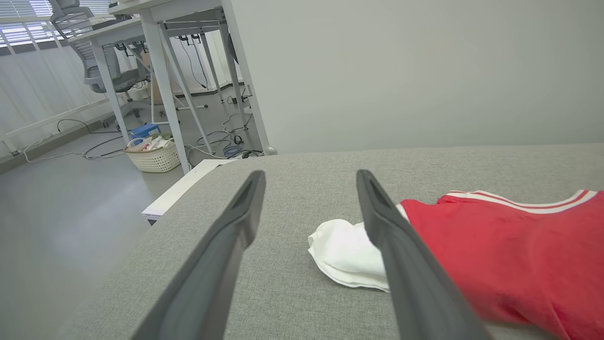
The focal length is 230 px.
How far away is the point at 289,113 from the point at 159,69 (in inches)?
24.73

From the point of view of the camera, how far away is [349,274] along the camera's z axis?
217 mm

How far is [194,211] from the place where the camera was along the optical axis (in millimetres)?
364

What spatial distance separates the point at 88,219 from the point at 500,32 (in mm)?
1688

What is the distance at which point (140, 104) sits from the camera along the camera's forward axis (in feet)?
7.888

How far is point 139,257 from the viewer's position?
11.85 inches

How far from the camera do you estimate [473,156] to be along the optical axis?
358 mm

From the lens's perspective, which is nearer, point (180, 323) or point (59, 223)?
point (180, 323)

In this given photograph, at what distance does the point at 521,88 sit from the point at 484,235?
0.487 metres

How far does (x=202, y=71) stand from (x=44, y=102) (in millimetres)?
1515

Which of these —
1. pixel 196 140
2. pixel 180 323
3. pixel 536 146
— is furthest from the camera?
pixel 196 140

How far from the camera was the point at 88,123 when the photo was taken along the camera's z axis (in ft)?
8.037

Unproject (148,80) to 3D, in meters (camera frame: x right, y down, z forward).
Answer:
(-1.493, -0.826, 2.226)

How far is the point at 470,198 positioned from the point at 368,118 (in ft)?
1.352

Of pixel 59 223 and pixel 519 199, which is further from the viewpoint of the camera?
pixel 59 223

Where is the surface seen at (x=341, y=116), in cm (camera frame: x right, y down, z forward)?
(11.8, -13.3, 65.2)

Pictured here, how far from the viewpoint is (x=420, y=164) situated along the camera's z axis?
359 millimetres

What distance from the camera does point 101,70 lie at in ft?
4.377

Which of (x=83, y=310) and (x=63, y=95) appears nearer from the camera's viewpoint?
(x=83, y=310)

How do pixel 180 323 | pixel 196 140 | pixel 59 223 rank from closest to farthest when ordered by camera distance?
pixel 180 323 → pixel 59 223 → pixel 196 140

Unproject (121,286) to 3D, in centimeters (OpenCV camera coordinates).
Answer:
(-21.2, 14.6, 26.3)

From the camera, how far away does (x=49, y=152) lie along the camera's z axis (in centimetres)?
217.1

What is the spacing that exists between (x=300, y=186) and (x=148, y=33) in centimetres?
92.9
